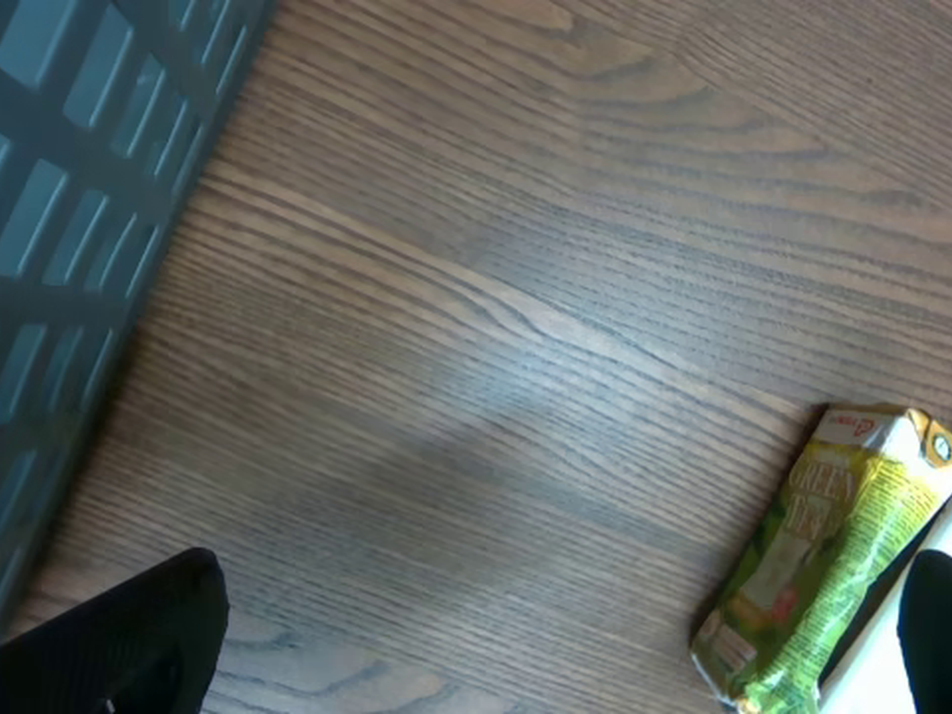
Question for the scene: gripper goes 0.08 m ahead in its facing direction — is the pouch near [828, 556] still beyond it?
yes
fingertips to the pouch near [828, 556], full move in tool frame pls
right by 0.105 m, down by 0.102 m and forward by 0.115 m
